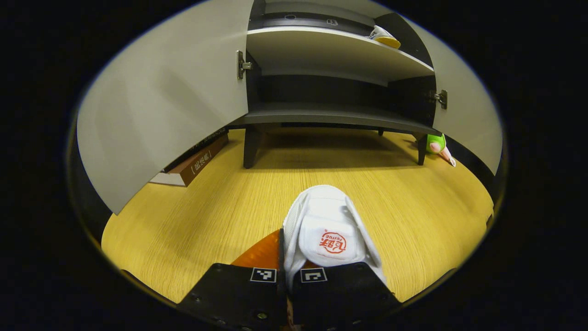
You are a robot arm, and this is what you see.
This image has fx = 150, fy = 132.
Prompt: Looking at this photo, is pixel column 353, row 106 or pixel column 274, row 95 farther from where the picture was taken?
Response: pixel column 274, row 95

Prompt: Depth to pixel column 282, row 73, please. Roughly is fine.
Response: roughly 364 millimeters

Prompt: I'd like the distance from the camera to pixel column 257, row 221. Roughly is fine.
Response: roughly 181 millimeters

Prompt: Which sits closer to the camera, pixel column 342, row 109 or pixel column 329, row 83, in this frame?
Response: pixel column 342, row 109

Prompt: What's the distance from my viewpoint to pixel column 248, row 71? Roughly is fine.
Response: roughly 195 millimeters

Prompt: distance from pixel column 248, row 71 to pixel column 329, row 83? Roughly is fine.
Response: roughly 292 millimeters

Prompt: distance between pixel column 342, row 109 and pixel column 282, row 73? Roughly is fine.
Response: roughly 246 millimeters

